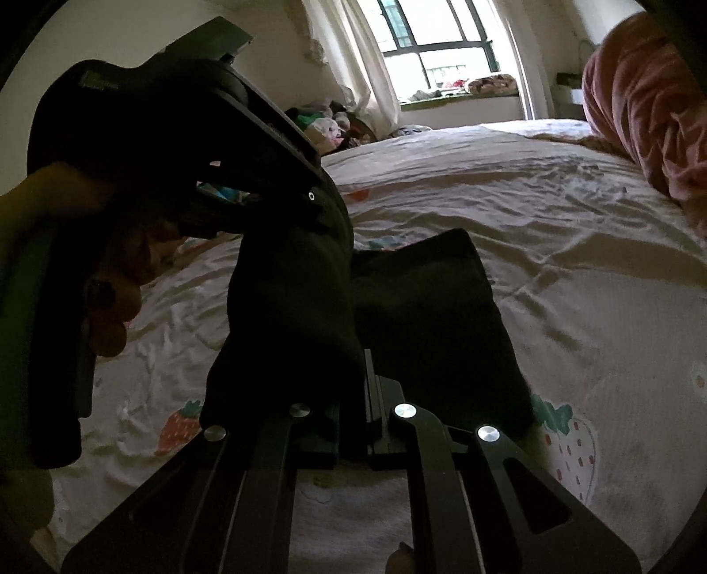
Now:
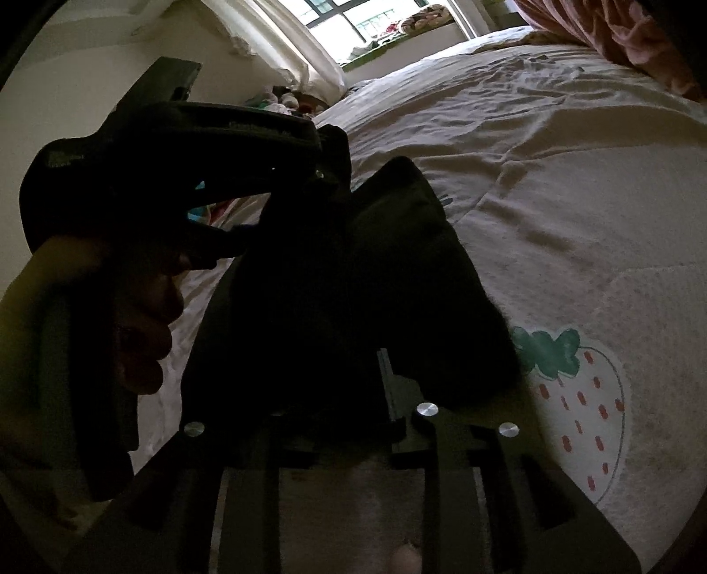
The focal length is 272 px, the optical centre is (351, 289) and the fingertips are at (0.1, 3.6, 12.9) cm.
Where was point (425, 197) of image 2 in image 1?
[479, 275]
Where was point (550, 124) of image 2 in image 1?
[588, 242]
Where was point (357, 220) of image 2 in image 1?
[412, 272]
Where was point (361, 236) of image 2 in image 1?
[417, 289]
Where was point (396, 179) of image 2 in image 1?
[454, 249]
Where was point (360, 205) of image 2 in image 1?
[413, 259]
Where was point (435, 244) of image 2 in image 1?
[485, 319]
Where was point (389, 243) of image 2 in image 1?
[447, 306]
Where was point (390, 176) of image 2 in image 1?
[449, 244]
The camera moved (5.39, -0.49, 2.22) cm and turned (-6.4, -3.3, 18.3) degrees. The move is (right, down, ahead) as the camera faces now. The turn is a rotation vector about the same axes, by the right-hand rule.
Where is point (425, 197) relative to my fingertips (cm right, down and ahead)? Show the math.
Same point in image 1: (479, 275)
Lens distortion: too large to triangulate
Depth ≈ 17.7 cm
Right of the camera ≈ 5.2 cm
Down from the camera ≈ -6.5 cm
From the fingertips = (right, down, depth) − fingertips = (5.2, -6.5, 17.7) − (0.1, 3.6, 12.9) = (5.1, -10.1, 4.8) cm
Is that point where the fingertips would close? no
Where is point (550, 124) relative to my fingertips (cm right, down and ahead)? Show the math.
Same point in image 1: (588, 242)
Lens distortion: too large to triangulate
Depth ≈ 14.7 cm
Right of the camera ≈ 16.7 cm
Down from the camera ≈ -13.8 cm
From the fingertips = (right, down, depth) − fingertips = (16.7, -13.8, 14.7) − (0.1, 3.6, 12.9) = (16.6, -17.4, 1.8) cm
Is that point where the fingertips would close? no
